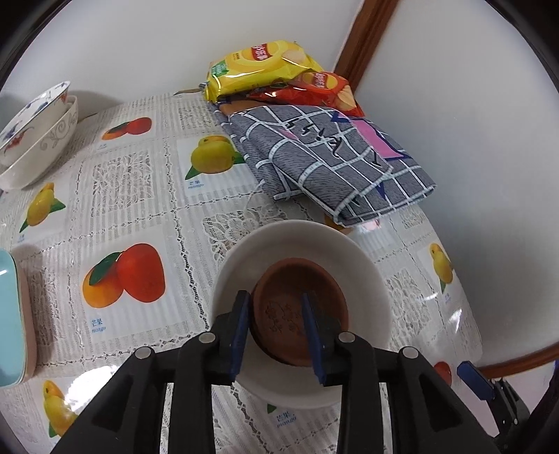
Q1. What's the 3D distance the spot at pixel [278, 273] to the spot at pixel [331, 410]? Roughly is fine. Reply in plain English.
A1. Around 13 cm.

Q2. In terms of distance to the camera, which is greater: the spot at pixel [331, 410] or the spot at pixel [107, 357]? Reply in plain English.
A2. The spot at pixel [331, 410] sits farther back.

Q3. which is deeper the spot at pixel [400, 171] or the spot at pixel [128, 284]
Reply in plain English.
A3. The farther one is the spot at pixel [400, 171].

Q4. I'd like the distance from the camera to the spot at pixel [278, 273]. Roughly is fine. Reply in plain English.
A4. It's roughly 13 cm from the lens.

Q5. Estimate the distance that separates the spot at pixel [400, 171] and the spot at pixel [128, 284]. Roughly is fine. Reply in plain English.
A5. The distance is about 36 cm.

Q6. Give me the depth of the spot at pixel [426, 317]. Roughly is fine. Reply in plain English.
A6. About 20 cm from the camera.

